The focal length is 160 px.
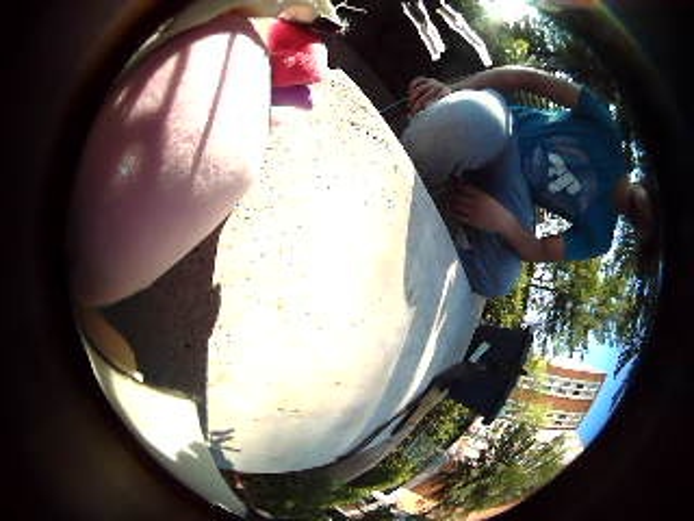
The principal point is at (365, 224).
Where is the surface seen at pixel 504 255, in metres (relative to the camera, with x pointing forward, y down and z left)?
(0.386, 0.040, -0.426)

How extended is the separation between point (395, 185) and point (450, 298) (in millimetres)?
266

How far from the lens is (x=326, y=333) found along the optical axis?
0.12m

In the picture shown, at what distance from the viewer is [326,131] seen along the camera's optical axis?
0.11 m

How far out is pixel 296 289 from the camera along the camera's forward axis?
0.11 m

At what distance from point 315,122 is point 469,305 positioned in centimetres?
59.4

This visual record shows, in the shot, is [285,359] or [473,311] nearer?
[285,359]

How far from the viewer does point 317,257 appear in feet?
0.38

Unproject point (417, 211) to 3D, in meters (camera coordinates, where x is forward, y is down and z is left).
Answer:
(0.191, -0.036, -0.069)

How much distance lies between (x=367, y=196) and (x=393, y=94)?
3.787ft

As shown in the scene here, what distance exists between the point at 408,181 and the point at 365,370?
8.83 inches

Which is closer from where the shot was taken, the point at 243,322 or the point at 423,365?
the point at 243,322

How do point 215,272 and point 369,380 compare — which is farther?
point 369,380

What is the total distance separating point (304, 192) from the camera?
105 millimetres

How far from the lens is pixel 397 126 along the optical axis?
82.3cm

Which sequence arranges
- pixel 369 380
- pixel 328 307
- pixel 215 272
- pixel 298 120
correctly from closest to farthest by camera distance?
pixel 215 272, pixel 298 120, pixel 328 307, pixel 369 380

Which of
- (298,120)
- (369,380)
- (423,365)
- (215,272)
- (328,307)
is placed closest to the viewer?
(215,272)

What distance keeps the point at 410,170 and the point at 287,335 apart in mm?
203

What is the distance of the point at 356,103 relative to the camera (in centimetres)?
12.4

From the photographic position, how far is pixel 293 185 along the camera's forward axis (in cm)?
9.9

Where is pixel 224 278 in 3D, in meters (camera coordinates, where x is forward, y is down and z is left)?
(0.076, 0.022, 0.080)

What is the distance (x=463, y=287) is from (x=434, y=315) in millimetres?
161

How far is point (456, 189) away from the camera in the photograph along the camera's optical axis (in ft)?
1.28
